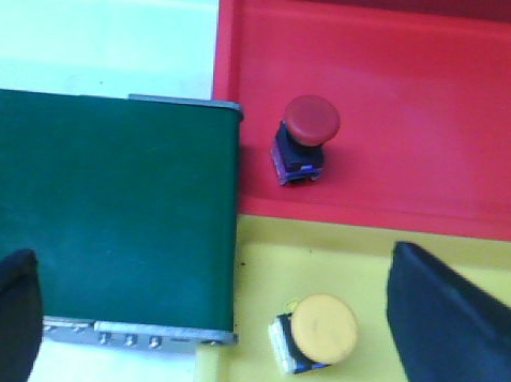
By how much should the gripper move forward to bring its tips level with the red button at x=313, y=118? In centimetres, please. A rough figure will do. 24 centimetres
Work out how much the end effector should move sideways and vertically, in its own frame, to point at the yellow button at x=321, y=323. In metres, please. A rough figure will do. 0.06 metres to the right / 0.13 metres down
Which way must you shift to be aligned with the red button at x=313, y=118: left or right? right
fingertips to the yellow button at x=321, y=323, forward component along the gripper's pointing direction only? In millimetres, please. 144 millimetres
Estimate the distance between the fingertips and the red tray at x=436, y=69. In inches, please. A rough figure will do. 17 inches
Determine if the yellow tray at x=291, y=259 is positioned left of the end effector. no
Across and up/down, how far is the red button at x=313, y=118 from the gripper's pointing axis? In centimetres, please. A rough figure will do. 6 centimetres to the right / 4 centimetres down
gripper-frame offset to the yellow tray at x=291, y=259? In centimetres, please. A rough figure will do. 5 centimetres to the right / 15 centimetres down / 24 centimetres forward
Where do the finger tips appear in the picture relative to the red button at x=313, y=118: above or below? below
